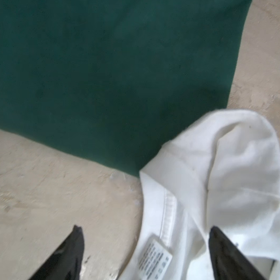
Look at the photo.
How far forward is the rolled sleeve at 240,155, measured from the fingertips along where the gripper points (cm)?
About 5.4 cm.

Along the gripper's axis, how far is the green t-shirt at 66,61 ahead of the jaws (cm)?
About 11.3 cm.

How far must the arm move sideways so the gripper is aligned with the green t-shirt at 66,61 (cm)?
7.1 cm to the left.

Please report the left/right offset of the rolled sleeve at 240,155 from the gripper. Report lengths in cm.
7.4 cm to the right.

Up or down in the image to point at the rolled sleeve at 240,155?
Up.

how about the green t-shirt at 66,61, up or down from the gripper axis in the gripper cam?
Up.

